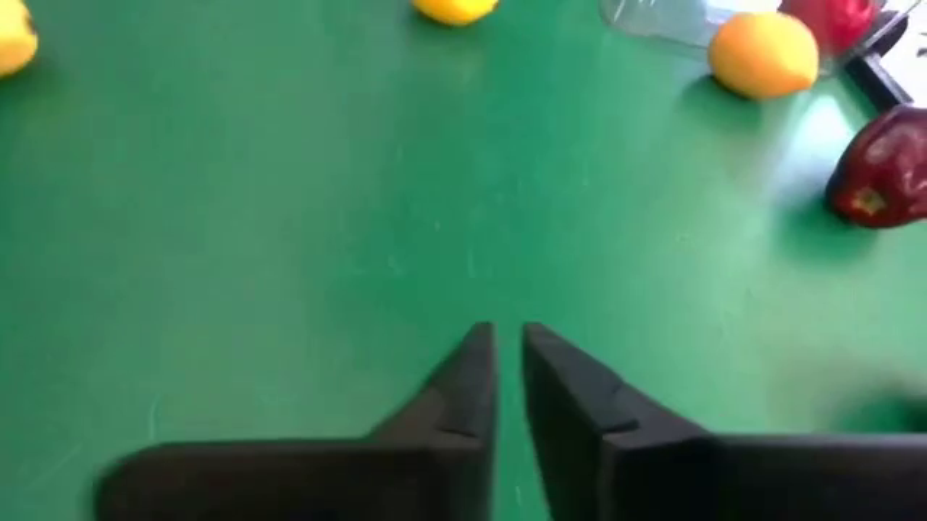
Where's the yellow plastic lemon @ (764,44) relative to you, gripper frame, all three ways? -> right 0.200 meters, up 0.085 meters and forward 0.276 meters
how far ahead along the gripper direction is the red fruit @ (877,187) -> 0.187 meters
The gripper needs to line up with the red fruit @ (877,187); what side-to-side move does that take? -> right 0.237 meters
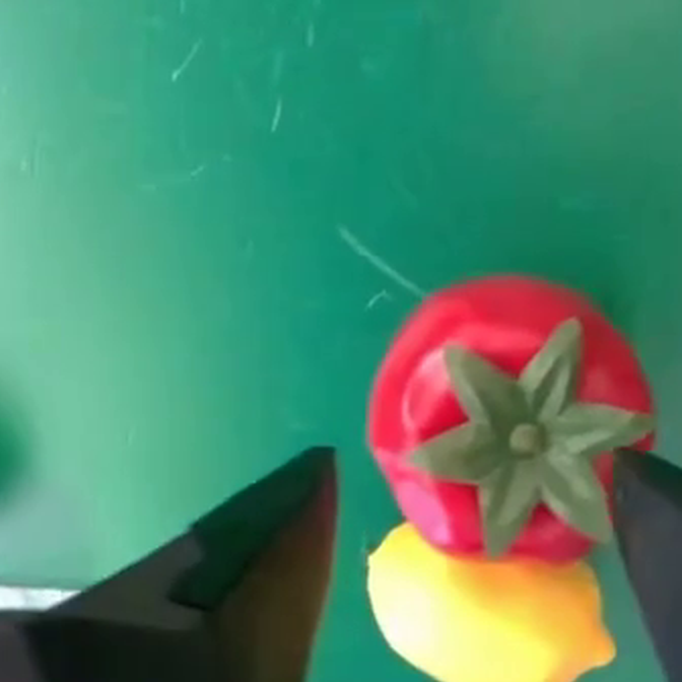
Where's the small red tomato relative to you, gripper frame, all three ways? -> right 0.006 meters, up 0.007 meters and forward 0.017 meters
